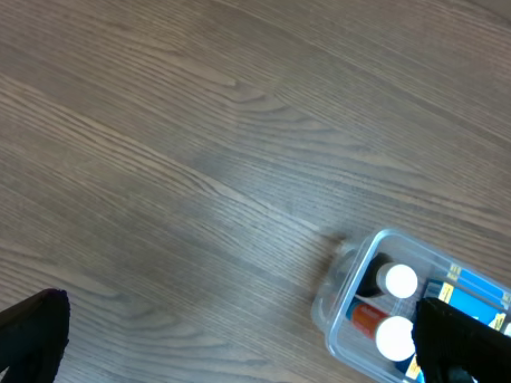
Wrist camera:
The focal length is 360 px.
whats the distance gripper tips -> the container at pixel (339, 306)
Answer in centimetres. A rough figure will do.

26

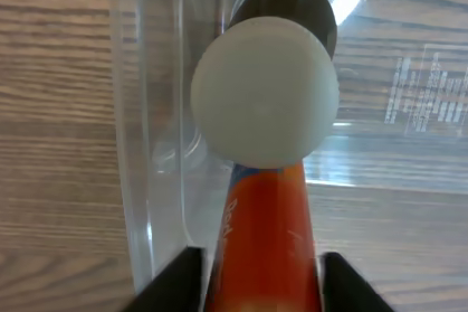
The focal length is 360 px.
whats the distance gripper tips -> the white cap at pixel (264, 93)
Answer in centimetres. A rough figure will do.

5

